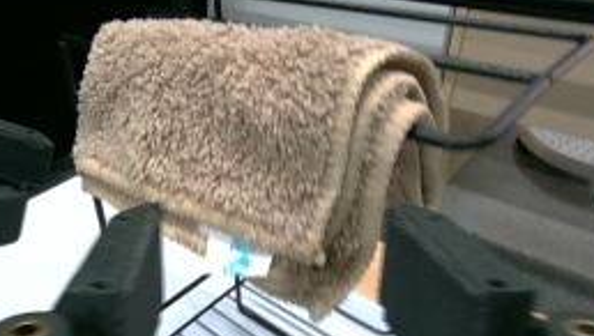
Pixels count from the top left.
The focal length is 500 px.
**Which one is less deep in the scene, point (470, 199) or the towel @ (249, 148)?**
The towel @ (249, 148)

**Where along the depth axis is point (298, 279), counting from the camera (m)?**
0.136 metres

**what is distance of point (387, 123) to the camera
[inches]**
5.2 inches

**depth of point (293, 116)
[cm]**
13.5 centimetres

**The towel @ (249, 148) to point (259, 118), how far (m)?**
0.009 metres

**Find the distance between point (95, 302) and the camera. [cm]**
6.7 centimetres

